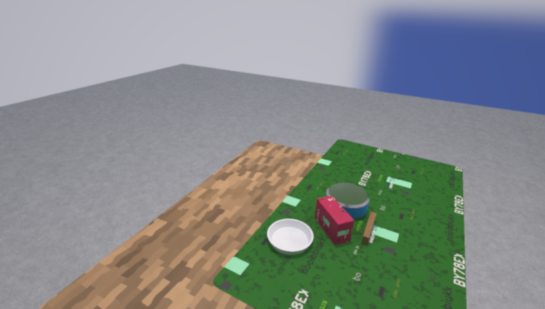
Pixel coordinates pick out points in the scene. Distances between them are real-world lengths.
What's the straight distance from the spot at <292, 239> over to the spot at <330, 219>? Approx. 8 cm.
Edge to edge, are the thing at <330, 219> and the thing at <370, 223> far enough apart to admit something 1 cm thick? Yes.
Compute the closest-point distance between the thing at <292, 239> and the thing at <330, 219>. Approx. 3 cm.
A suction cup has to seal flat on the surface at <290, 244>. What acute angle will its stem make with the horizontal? Approx. 90 deg.
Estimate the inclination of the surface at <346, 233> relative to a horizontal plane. Approx. 90 deg.
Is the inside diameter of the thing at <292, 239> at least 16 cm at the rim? No.
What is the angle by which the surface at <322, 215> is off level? Approx. 90 deg.
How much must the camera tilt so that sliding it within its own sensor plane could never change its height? Approx. 62 deg.
